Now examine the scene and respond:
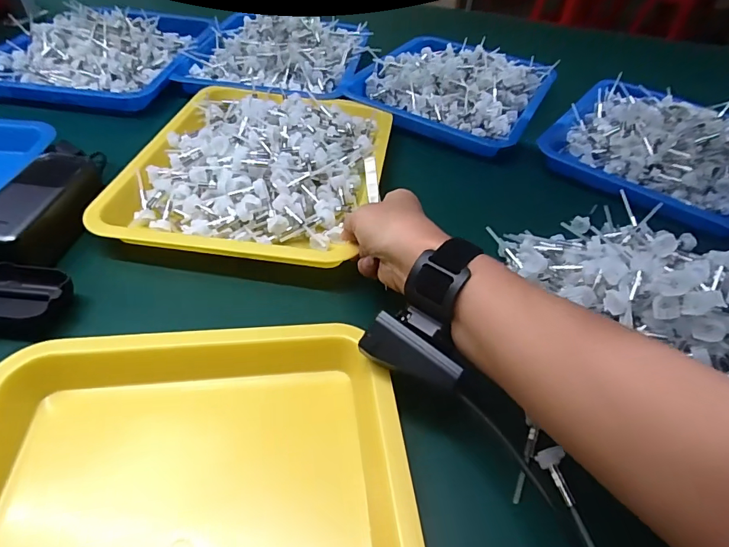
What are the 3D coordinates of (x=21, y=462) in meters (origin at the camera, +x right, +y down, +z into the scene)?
(-0.211, 0.116, 0.273)

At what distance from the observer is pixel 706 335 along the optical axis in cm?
32.4

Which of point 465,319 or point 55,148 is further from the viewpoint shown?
point 55,148

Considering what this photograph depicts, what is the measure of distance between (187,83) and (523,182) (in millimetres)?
500

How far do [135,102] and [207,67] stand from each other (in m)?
0.13

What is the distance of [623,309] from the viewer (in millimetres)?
347

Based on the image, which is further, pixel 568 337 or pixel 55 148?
pixel 55 148

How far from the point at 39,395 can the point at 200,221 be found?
193 millimetres

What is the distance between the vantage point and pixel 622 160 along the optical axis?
557 mm

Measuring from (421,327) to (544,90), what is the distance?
571 mm

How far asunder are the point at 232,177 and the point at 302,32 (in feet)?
1.30

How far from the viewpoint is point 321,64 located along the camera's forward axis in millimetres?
679

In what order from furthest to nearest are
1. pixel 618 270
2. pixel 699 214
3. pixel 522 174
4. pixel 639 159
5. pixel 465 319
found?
pixel 522 174, pixel 639 159, pixel 699 214, pixel 618 270, pixel 465 319

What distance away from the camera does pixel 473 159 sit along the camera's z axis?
648 millimetres

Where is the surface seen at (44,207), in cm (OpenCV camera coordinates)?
(-27.8, -5.7, 38.5)

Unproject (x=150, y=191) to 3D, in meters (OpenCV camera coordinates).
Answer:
(-0.216, -0.083, 0.447)

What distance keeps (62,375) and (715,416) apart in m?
0.37

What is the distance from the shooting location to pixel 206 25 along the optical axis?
2.474 ft

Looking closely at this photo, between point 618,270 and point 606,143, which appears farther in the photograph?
point 606,143

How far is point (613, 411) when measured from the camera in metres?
0.21

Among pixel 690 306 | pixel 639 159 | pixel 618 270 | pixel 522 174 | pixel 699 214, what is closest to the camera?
pixel 690 306

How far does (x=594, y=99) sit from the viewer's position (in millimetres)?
658

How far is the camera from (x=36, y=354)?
0.30 metres
